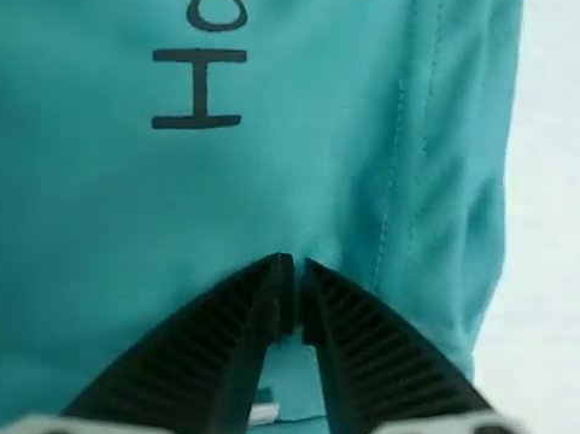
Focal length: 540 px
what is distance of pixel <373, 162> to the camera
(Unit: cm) It's 13.8 cm away.
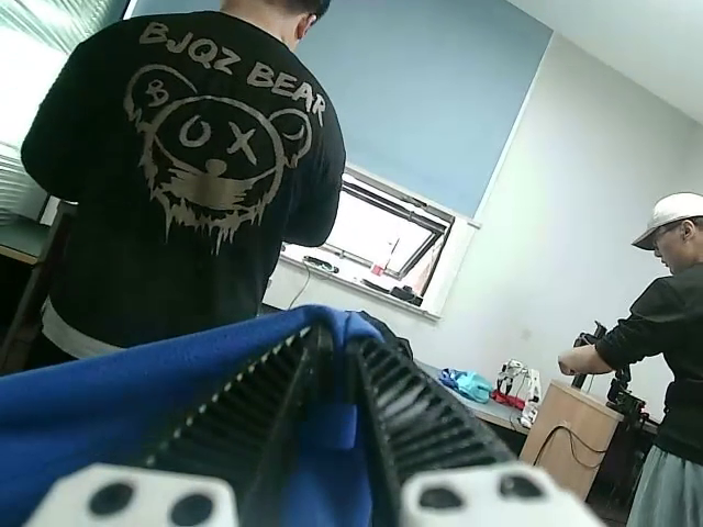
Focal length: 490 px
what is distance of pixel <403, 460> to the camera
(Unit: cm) It's 8.4 cm away.
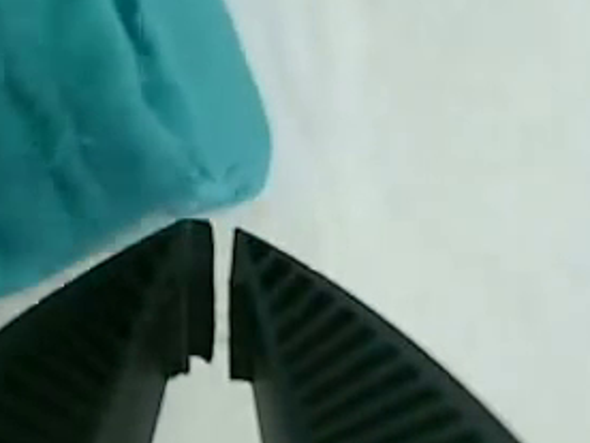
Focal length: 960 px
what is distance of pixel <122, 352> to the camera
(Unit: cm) It's 10.7 cm away.
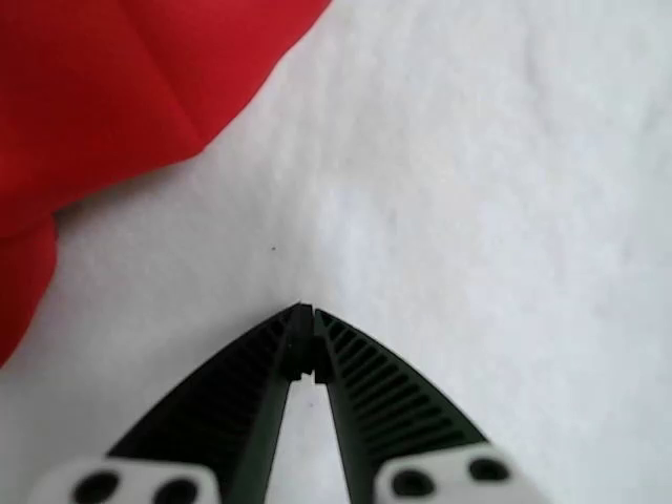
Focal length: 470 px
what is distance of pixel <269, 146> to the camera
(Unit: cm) It's 12.5 cm away.
